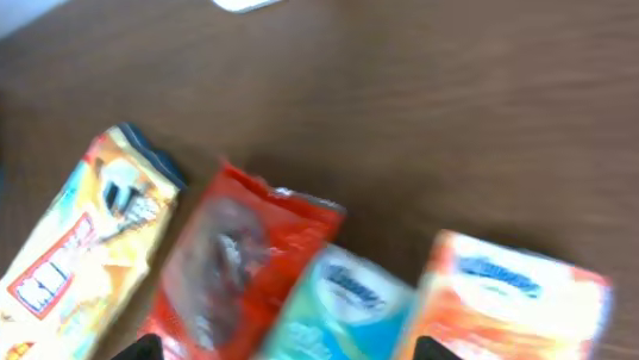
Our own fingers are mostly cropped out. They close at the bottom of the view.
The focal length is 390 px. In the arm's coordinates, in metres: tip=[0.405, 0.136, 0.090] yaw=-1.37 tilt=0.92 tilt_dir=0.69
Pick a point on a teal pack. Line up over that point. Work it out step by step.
Teal pack: at (331, 328)
Going straight down, the gripper lands at: (382, 355)
Gap right in the picture ≈ -0.020 m
Gap up in the picture ≈ 0.011 m
Picture right, in the arm's axes = (cos(yaw), sin(yaw)) = (cos(-1.37), sin(-1.37)) = (0.199, -0.980)
Picture up, in the arm's axes = (-sin(yaw), cos(yaw)) = (0.980, 0.199)
Move = gap right · picture right + gap up · picture up = -0.020 · (0.199, -0.980) + 0.011 · (0.980, 0.199) = (0.007, 0.022) m
Goal = tip + move = (0.405, 0.136) + (0.007, 0.022) = (0.412, 0.158) m
Distance to move = √(0.007² + 0.022²) = 0.023 m
Already lined up (within 0.02 m)? 0.023 ≥ 0.02, so no
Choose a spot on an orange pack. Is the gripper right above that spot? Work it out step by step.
Orange pack: at (503, 322)
Going straight down, the gripper lands at: (382, 355)
Gap right in the picture ≈ 0.044 m
Gap up in the picture ≈ 0.011 m
Picture right, in the arm's axes = (cos(yaw), sin(yaw)) = (cos(-1.37), sin(-1.37)) = (0.199, -0.980)
Picture up, in the arm's axes = (-sin(yaw), cos(yaw)) = (0.980, 0.199)
Move = gap right · picture right + gap up · picture up = 0.044 · (0.199, -0.980) + 0.011 · (0.980, 0.199) = (0.020, -0.041) m
Goal = tip + move = (0.405, 0.136) + (0.020, -0.041) = (0.425, 0.095) m
Distance to move = √(0.020² + (-0.041)²) = 0.046 m
Lined up (within 0.02 m)? 0.046 ≥ 0.02, so no
